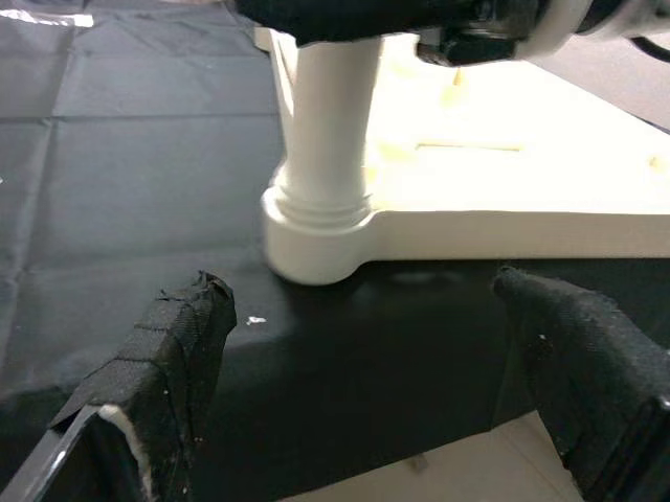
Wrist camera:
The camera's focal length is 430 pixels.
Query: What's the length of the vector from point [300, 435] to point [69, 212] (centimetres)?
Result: roughly 18.0 centimetres
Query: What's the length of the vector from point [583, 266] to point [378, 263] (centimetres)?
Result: roughly 12.0 centimetres
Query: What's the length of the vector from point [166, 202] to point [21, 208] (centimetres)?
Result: roughly 7.7 centimetres
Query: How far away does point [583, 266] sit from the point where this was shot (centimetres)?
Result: The depth is 24.5 centimetres.
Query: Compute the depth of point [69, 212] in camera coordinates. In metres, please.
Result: Around 0.244 metres.
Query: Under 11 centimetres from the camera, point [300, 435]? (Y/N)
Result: N.
